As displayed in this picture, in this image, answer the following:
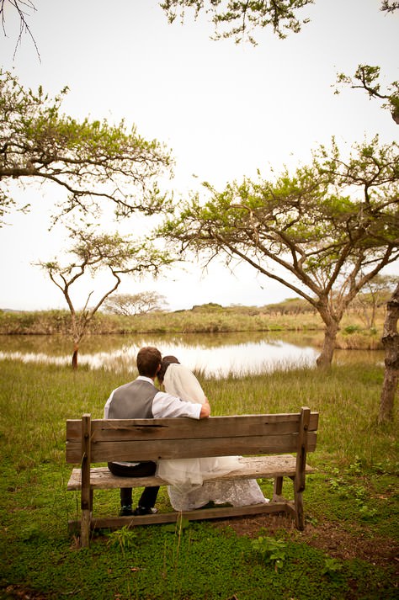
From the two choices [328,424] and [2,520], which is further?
[328,424]

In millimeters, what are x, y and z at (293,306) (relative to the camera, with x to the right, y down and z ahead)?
(17015, 1221, 69062)

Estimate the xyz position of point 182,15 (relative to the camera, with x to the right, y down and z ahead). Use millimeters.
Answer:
(-208, -3425, 4586)

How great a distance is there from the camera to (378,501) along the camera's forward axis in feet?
13.4

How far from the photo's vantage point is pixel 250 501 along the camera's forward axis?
3.69 m

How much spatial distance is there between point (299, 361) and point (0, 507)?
1312 centimetres

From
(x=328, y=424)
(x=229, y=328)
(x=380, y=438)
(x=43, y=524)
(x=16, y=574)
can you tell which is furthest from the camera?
(x=229, y=328)

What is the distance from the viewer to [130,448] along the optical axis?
303cm

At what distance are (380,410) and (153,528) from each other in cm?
497

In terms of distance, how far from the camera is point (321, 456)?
5625 mm

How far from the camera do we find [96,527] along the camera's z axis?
3260mm

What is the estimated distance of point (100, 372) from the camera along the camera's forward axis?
42.3 ft

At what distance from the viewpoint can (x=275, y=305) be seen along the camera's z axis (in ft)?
253

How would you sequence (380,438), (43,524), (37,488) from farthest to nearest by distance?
(380,438) → (37,488) → (43,524)

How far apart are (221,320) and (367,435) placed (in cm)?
3726

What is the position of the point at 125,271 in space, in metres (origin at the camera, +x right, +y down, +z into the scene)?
(-2.84, -1.09, 14.53)

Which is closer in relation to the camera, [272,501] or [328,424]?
[272,501]

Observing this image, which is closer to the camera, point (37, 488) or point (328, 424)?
point (37, 488)

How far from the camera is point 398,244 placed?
1112 cm

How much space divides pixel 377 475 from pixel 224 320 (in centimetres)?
3920

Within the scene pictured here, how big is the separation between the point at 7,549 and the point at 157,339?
93.9ft

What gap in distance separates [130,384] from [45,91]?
8.10 meters

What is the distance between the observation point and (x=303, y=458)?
11.3 ft
